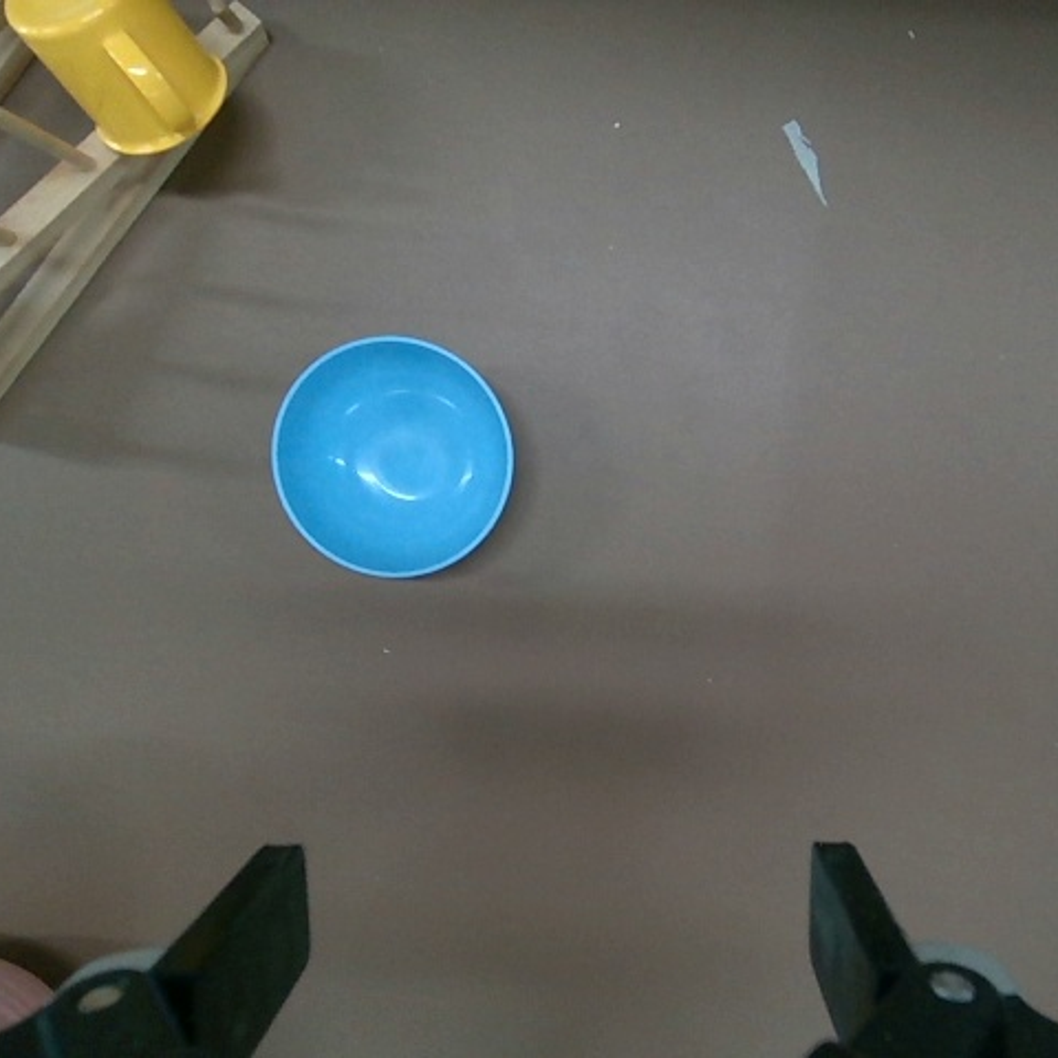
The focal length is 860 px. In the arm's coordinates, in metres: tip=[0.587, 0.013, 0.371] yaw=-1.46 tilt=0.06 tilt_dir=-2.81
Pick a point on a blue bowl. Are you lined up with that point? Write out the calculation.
Blue bowl: pixel (391, 446)
Where the gripper would land: (592, 552)
Gap right in the image ≈ -0.120 m
Gap up in the image ≈ 0.070 m
Image right, in the arm's axes = (cos(yaw), sin(yaw)) = (cos(-1.46), sin(-1.46)) = (0.111, -0.994)
Image up, in the arm's axes = (-sin(yaw), cos(yaw)) = (0.994, 0.111)
Move = gap right · image right + gap up · image up = -0.120 · (0.111, -0.994) + 0.070 · (0.994, 0.111) = (0.056, 0.127) m
New position = tip + move = (0.587, 0.013) + (0.056, 0.127) = (0.643, 0.140) m
Distance to move = √(0.056² + 0.127²) = 0.139 m
Lined up (within 0.02 m)? 0.139 ≥ 0.02, so no
